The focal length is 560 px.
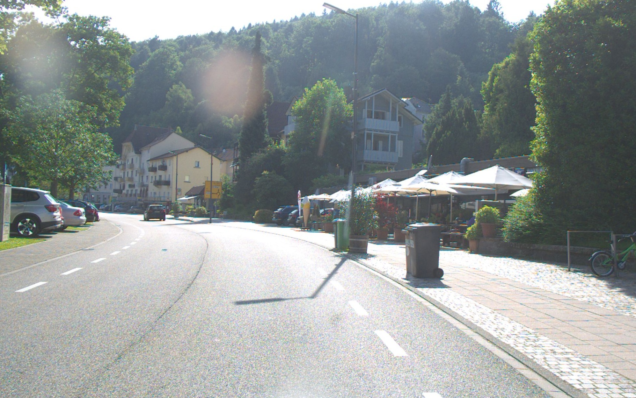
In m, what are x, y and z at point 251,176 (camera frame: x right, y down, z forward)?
(-7.13, -2.27, 60.32)

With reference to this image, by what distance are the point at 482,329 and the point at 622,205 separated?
9719mm

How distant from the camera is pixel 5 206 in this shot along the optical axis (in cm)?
1688

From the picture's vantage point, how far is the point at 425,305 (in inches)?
325

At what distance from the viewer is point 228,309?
7817mm

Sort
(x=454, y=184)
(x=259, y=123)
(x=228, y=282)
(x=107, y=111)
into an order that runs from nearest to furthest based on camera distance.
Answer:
(x=228, y=282) → (x=454, y=184) → (x=107, y=111) → (x=259, y=123)

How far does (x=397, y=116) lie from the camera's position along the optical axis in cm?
6142

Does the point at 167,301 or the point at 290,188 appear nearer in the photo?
the point at 167,301

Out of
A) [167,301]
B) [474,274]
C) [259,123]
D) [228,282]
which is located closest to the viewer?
[167,301]

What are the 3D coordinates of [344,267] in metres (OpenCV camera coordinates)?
(0.61, 1.50, 13.13)

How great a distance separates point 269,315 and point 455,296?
3.21 m

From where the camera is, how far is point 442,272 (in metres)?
11.2

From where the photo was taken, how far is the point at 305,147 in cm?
5772

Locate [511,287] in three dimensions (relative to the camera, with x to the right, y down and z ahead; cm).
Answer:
(351, 152, 1021)

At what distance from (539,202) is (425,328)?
1096 centimetres

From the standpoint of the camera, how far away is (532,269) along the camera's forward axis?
12.9 metres

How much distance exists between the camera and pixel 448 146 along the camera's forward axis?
55269 millimetres

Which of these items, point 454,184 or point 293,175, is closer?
point 454,184

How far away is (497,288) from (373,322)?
389 cm

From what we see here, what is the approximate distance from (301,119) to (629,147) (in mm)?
45492

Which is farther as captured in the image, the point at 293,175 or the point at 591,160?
the point at 293,175

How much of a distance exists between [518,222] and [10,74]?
2090 inches

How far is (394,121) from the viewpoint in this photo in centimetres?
6300
